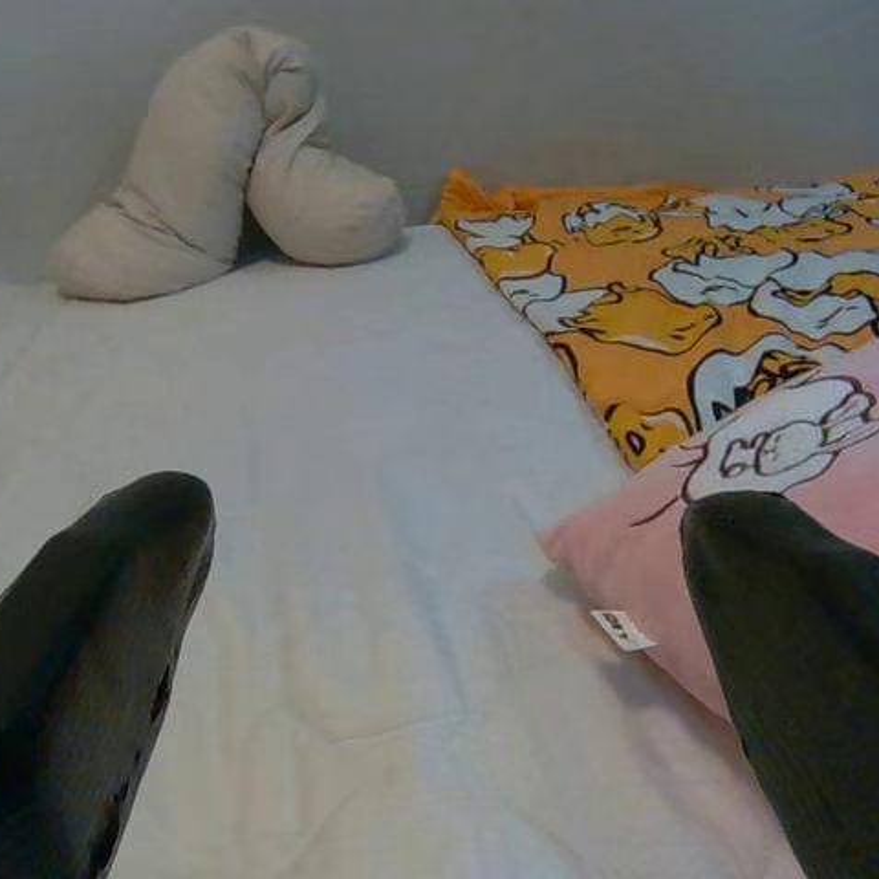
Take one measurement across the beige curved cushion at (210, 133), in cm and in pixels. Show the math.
True span ≈ 26.5 cm
Endpoints: (196, 48), (232, 265)
Span in the image = √((232 − 196)² + (265 − 48)²) = 220 px
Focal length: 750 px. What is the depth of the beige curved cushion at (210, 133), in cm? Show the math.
Distance from the camera = focal length × true span ÷ span in the image = 750 × 26.5 ÷ 220 = 90.3 cm
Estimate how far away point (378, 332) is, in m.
0.757
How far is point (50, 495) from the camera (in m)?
0.541
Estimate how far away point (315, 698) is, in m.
0.346
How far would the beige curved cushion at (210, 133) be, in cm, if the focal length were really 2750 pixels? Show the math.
Distance from the camera = focal length × true span ÷ span in the image = 2750 × 26.5 ÷ 220 = 331.2 cm
